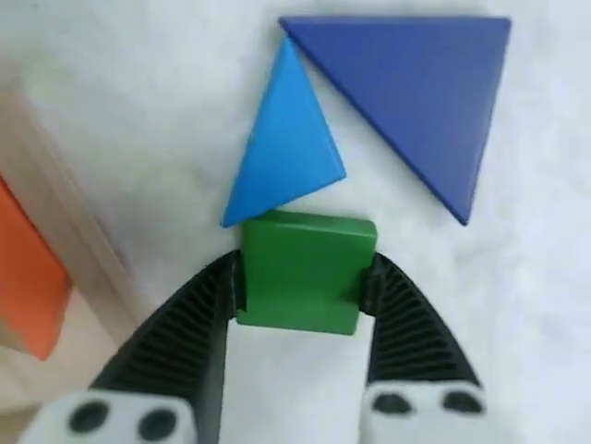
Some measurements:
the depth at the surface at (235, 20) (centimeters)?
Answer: Close to 8.7 cm.
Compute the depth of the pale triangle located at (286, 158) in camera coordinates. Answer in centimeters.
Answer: The depth is 9.4 cm.
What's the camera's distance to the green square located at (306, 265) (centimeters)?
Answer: Its depth is about 11.0 cm.
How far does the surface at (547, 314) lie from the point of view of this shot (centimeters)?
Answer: Roughly 11.8 cm from the viewpoint.
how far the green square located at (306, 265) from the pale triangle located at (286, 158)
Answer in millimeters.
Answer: About 31 mm apart.
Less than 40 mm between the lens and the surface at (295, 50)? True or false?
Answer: false
